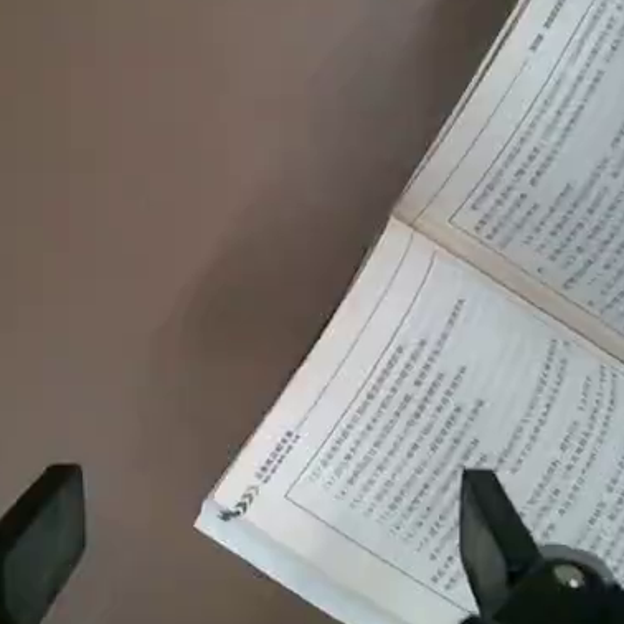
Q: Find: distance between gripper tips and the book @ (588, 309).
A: 18.7 centimeters
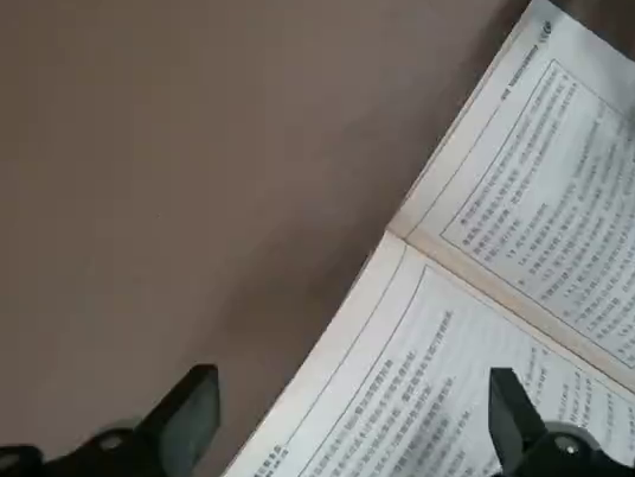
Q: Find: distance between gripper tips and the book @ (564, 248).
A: 12.6 centimeters
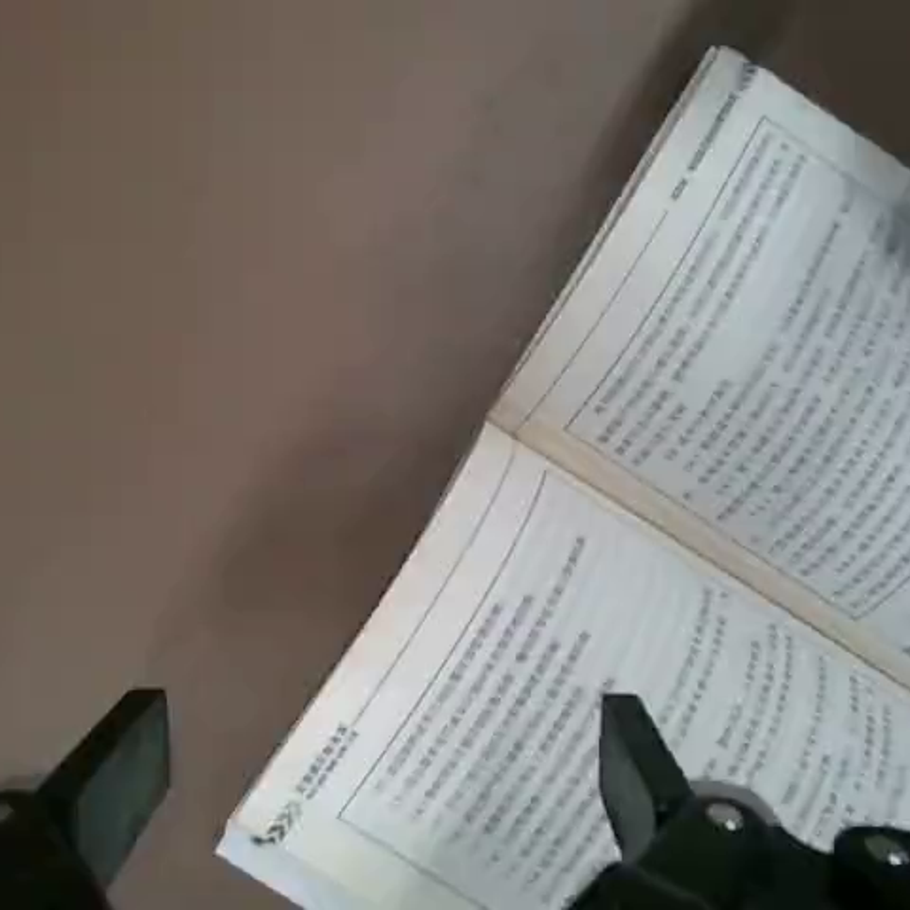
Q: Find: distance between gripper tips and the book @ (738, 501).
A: 14.4 centimeters
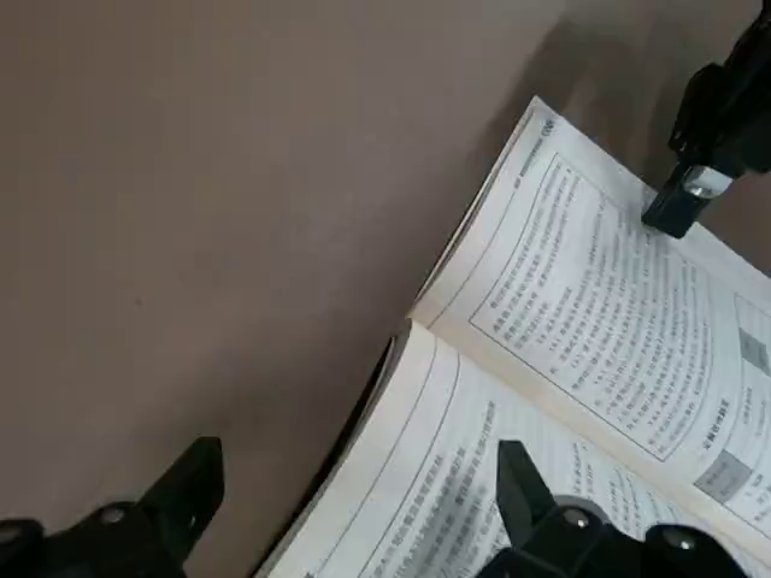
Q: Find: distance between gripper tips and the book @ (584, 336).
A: 12.4 centimeters
